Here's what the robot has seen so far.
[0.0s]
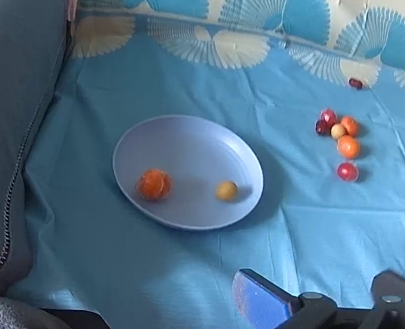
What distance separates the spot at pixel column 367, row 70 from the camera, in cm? 83.2 cm
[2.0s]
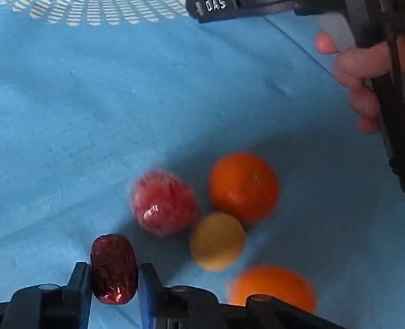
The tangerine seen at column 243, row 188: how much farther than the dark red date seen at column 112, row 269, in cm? 4.5 cm
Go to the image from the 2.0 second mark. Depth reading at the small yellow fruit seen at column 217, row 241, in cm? 16.9 cm
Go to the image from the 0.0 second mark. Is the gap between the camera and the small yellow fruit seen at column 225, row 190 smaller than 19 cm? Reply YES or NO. NO
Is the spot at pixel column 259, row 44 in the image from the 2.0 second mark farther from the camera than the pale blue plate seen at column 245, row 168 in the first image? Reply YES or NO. NO
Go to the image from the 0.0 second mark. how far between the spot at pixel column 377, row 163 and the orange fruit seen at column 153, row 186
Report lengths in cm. 41.6 cm
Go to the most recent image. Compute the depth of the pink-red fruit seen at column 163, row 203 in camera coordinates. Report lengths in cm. 16.6 cm
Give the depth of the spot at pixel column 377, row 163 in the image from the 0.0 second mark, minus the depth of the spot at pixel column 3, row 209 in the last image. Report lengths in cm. 43.9 cm
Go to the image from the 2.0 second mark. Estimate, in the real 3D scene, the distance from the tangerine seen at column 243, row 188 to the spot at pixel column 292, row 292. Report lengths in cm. 5.5 cm
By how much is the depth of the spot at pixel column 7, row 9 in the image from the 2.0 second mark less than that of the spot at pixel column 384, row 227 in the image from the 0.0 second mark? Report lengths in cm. 25.5 cm
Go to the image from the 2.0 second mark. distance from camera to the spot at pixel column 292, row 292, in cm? 14.9 cm
